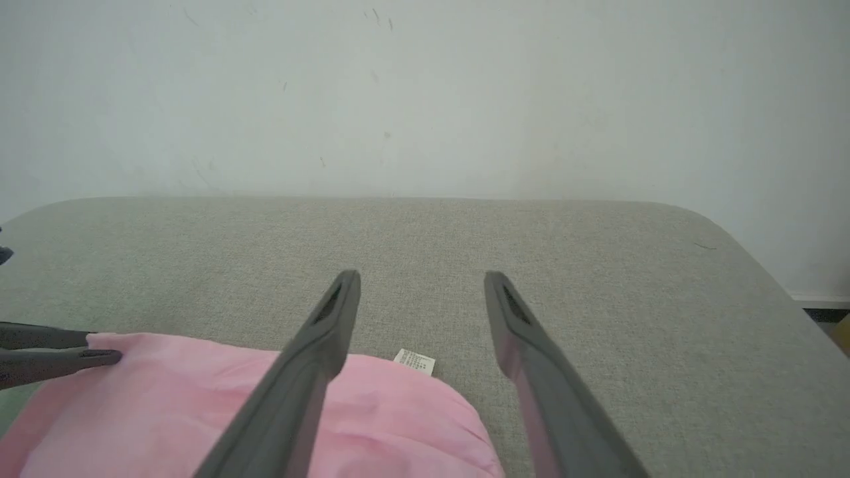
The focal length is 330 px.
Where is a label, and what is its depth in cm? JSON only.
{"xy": [414, 362], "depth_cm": 23.4}
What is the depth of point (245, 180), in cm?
63.6
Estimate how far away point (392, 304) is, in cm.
27.9
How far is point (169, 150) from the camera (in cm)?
61.6
